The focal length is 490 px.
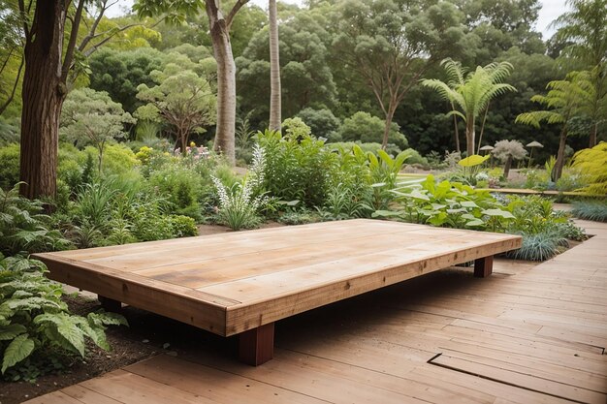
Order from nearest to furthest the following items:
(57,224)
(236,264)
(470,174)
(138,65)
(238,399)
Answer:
(238,399), (236,264), (57,224), (470,174), (138,65)

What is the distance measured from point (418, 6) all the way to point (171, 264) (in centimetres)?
1899

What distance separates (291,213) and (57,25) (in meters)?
2.68

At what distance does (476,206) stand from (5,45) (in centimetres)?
486

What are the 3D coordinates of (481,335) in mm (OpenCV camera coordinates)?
(765, 575, 2113)

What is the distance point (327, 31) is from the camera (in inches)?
792

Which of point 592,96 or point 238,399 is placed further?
point 592,96

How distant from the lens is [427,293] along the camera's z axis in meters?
2.90

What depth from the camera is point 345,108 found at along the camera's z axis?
74.0 ft

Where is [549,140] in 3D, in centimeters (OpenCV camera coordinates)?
(1023, -254, 2045)

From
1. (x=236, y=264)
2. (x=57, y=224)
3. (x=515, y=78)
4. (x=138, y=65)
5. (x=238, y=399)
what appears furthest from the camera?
(x=515, y=78)

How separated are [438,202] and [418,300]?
1.87 m

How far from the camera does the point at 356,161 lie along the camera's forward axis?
228 inches

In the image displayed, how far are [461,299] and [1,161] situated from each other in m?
4.18

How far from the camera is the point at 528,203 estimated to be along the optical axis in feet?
17.4

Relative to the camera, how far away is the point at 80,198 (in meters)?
4.14

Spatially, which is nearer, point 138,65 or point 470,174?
point 470,174

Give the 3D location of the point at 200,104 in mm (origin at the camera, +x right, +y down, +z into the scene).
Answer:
(-2931, -2780, 13953)

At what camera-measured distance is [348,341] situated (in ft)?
6.61

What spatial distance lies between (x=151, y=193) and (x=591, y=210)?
625cm

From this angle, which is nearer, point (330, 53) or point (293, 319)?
point (293, 319)

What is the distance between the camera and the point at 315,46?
60.2 ft

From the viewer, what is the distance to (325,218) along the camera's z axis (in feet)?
16.7
